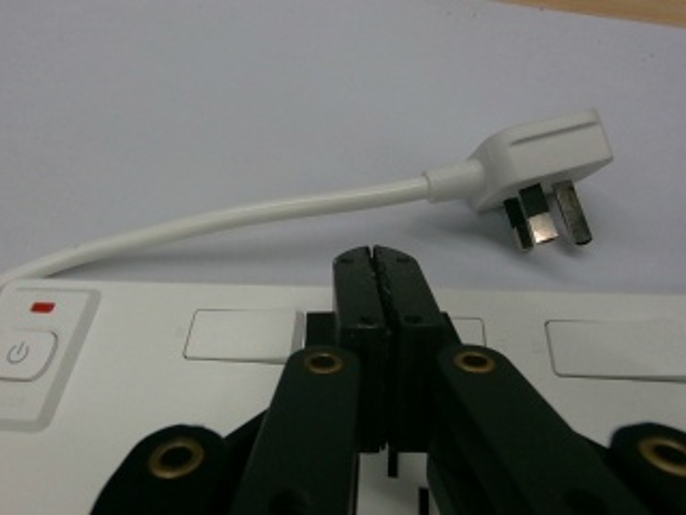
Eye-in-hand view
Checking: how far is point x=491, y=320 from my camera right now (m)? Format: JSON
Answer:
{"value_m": 0.113}
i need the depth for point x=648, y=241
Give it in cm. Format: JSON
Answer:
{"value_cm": 15.1}
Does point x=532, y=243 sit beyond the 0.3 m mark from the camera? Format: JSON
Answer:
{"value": false}
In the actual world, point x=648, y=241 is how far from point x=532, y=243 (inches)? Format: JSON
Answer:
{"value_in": 1.5}
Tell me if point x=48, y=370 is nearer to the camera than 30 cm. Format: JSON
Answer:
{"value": true}
